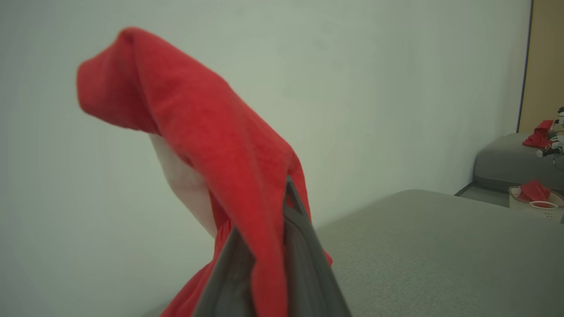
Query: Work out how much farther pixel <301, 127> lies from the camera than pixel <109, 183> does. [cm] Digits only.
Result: 15.6
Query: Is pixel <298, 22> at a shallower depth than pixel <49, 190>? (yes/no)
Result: no
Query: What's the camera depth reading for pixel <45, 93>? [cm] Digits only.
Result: 29.5
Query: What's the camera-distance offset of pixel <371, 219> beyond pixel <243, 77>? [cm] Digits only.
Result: 15.6
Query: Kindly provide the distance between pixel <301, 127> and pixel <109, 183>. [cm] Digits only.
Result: 40.0
